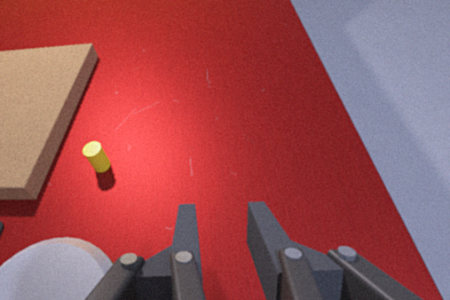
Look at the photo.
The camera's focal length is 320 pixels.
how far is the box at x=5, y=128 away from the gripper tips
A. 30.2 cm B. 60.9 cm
A

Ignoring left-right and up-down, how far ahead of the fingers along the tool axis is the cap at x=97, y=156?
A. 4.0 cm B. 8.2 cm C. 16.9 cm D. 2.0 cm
C

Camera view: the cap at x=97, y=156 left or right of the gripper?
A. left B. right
A

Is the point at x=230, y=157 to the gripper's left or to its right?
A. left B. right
B

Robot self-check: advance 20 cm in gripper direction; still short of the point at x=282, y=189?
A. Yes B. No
B

